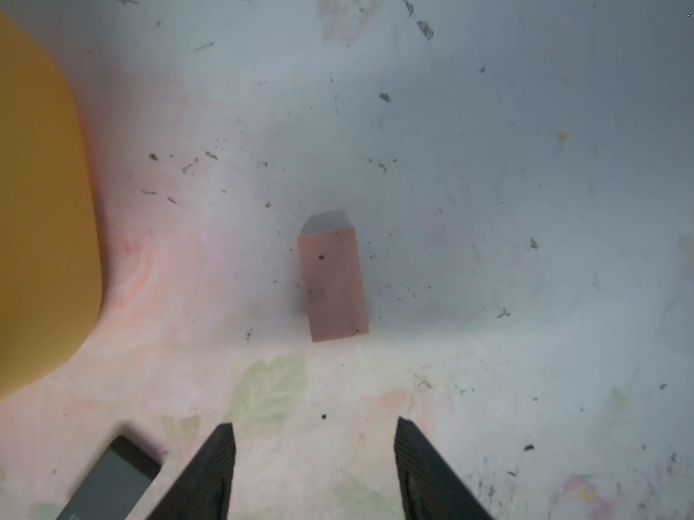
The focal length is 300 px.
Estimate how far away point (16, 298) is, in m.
0.085
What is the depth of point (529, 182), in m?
0.135
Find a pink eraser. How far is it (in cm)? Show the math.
Position in the image: (334, 284)
Endpoints: (303, 288), (361, 280)
Size in the image = √((361 − 303)² + (288 − 280)²) = 59 px
True size ≈ 2.5 cm
Depth = focal length × true size / size in the image = 300 × 2.5 / 59 = 12.7 cm
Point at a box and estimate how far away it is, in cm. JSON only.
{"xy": [17, 219], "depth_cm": 8.7}
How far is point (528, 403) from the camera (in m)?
0.139
